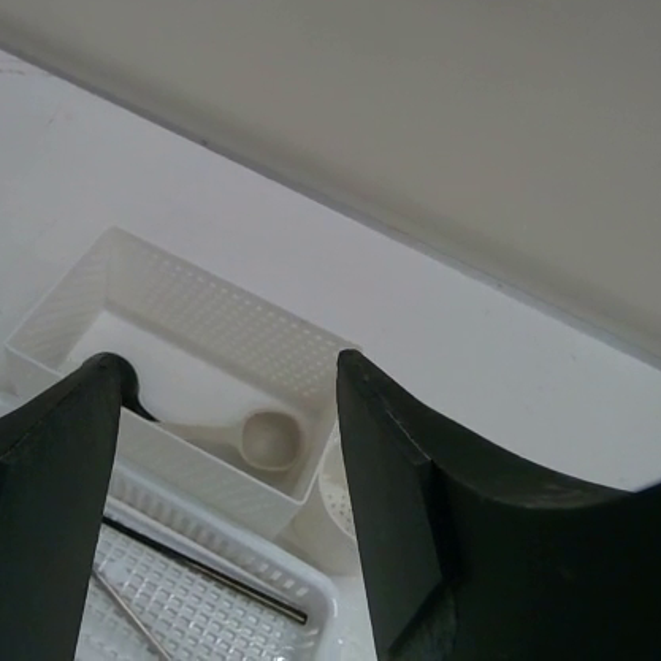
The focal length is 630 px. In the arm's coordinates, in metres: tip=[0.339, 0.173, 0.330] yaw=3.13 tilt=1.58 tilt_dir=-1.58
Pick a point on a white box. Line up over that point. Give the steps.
White box: at (203, 306)
Where the gripper would land: (148, 634)
Error right in the image ≈ 0.016 m
Error up in the image ≈ 0.204 m
Image right, in the arm's axes = (cos(yaw), sin(yaw)) = (cos(3.13), sin(3.13)) = (-1.000, 0.012)
Image up, in the arm's axes = (-sin(yaw), cos(yaw)) = (-0.012, -1.000)
Move = error right · image right + error up · image up = 0.016 · (-1.000, 0.012) + 0.204 · (-0.012, -1.000) = (-0.018, -0.204) m
Goal = tip + move = (0.339, 0.173) + (-0.018, -0.204) = (0.321, -0.031) m
Length of the move = √((-0.018)² + (-0.204)²) = 0.205 m
Lined up before moving (within 0.02 m)? 0.205 ≥ 0.02, so no
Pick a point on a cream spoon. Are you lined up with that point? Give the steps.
Cream spoon: at (263, 438)
Where the gripper would land: (148, 634)
Error right in the image ≈ 0.069 m
Error up in the image ≈ 0.125 m
Image right, in the arm's axes = (cos(yaw), sin(yaw)) = (cos(3.13), sin(3.13)) = (-1.000, 0.012)
Image up, in the arm's axes = (-sin(yaw), cos(yaw)) = (-0.012, -1.000)
Move = error right · image right + error up · image up = 0.069 · (-1.000, 0.012) + 0.125 · (-0.012, -1.000) = (-0.071, -0.124) m
Goal = tip + move = (0.339, 0.173) + (-0.071, -0.124) = (0.268, 0.049) m
Length of the move = √((-0.071)² + (-0.124)²) = 0.143 m
Lined up (within 0.02 m)? 0.143 ≥ 0.02, so no
